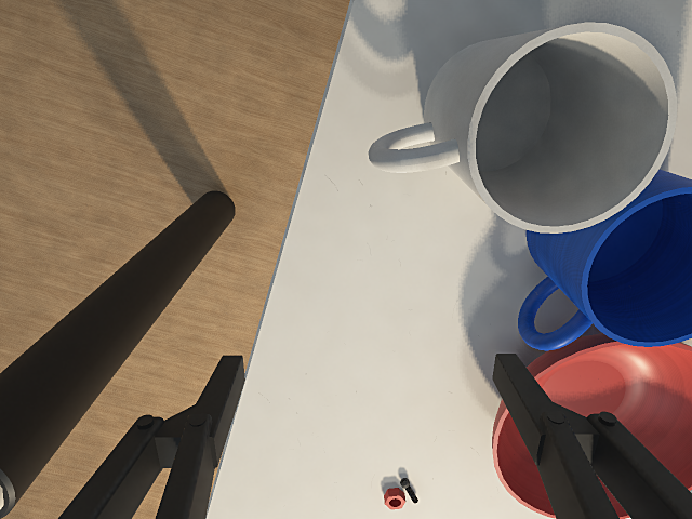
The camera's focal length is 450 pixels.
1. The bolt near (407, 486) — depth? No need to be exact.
0.38 metres
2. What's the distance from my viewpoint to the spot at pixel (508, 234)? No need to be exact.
0.30 metres
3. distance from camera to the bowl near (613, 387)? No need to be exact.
0.34 metres
